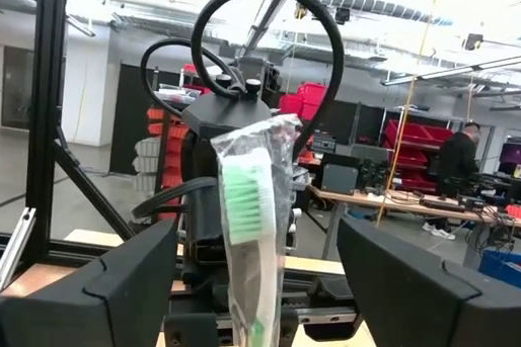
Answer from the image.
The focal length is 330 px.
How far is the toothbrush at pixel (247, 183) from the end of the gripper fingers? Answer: 0.6 inches
